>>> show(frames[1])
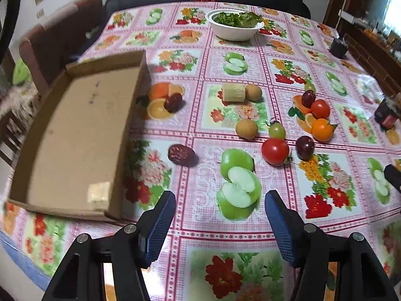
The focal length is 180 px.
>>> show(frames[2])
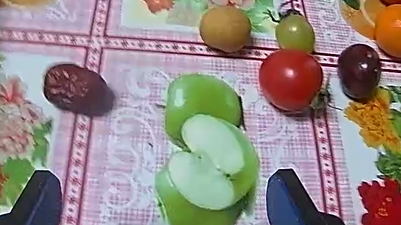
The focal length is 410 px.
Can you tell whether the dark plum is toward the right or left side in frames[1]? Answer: right
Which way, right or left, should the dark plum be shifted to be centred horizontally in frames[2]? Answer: left
